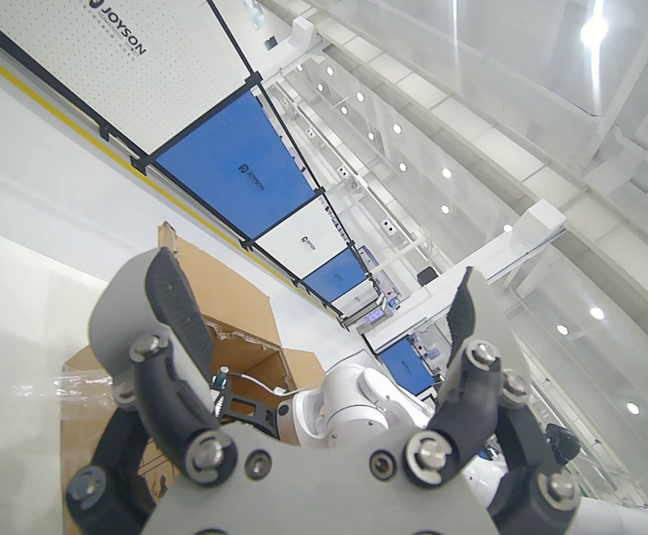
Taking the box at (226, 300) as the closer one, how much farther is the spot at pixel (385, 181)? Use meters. Something like 10.43 m.
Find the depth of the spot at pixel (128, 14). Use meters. About 1.56 m.
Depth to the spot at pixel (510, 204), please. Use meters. 8.45 m from the camera.
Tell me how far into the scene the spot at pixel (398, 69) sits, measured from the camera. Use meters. Estimated at 9.64 m.
